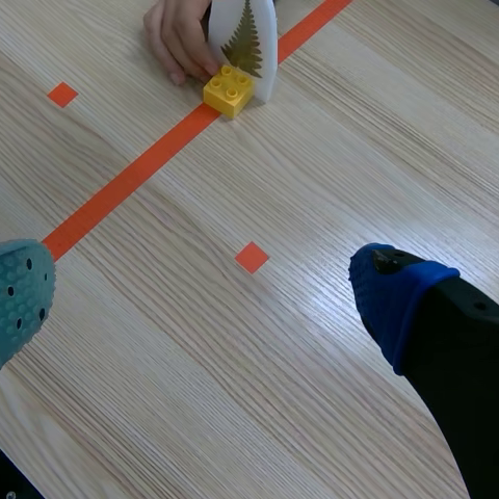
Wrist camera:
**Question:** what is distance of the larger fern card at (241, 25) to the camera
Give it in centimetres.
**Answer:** 30.1

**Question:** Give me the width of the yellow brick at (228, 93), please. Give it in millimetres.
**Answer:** 35

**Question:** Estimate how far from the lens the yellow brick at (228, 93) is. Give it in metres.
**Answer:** 0.339

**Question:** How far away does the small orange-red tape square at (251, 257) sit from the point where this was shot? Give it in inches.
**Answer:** 12.4

